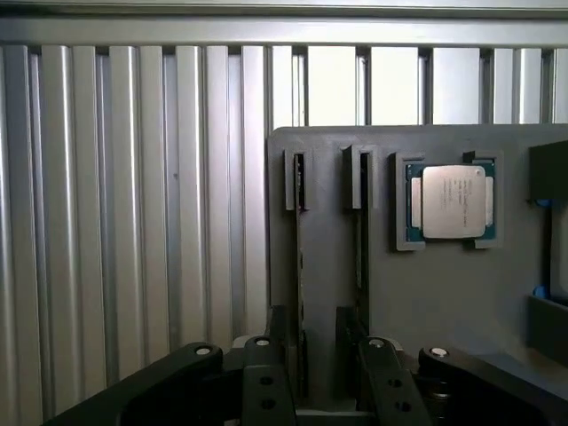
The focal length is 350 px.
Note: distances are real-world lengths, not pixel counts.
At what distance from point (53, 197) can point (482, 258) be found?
27.0 cm

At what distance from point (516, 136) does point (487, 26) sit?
73 mm

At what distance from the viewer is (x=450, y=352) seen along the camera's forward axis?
100mm

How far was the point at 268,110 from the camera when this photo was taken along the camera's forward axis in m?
0.22

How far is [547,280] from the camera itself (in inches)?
8.61

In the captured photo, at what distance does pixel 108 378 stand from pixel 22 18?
22.9 cm

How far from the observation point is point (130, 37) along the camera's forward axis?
0.700 ft

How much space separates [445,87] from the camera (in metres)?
0.22

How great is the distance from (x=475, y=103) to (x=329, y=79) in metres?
0.09

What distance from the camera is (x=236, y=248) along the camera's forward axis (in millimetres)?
222

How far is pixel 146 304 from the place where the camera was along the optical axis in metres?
0.22

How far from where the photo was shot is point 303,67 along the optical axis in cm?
21.9

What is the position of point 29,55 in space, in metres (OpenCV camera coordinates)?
(-0.156, -0.099, 0.212)

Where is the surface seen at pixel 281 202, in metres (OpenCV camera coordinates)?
(-0.001, -0.009, 0.215)

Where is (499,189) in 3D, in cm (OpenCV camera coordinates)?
(12.7, -1.6, 20.3)

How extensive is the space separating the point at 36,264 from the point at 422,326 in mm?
244

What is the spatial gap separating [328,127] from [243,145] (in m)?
0.05

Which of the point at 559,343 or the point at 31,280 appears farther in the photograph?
the point at 31,280

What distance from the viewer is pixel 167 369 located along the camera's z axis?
9.0 centimetres

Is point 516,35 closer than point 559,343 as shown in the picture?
No
